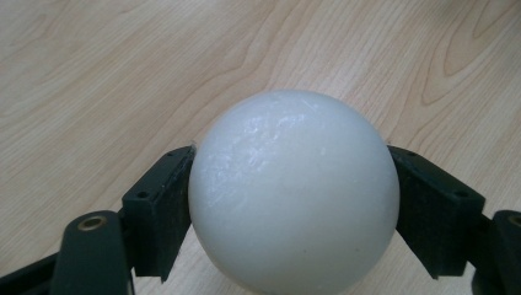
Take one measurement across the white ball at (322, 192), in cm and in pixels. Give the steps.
Real size ~ 6.2 cm
Edges: (189, 192), (398, 192)
Apparent size = 398 - 189 = 209 px
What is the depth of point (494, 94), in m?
0.17
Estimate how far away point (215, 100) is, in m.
0.18
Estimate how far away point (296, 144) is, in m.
0.07
